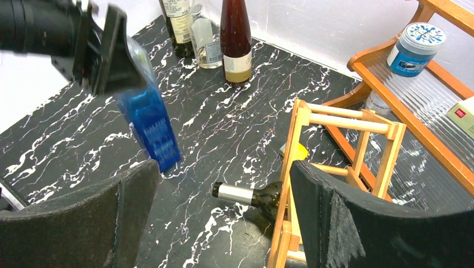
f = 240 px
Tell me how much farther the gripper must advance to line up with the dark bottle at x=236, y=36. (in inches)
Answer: I'd say 16.5 in.
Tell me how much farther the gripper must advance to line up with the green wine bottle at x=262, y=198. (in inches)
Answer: I'd say 3.7 in.
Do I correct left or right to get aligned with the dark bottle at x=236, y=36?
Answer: Right, that's it.
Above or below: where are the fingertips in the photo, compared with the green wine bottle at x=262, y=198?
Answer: The fingertips appear above the green wine bottle at x=262, y=198 in the photo.
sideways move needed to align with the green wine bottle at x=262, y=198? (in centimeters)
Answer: It comes to 5.0 cm right.
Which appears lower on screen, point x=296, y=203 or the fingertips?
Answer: Point x=296, y=203 is lower in the shot.
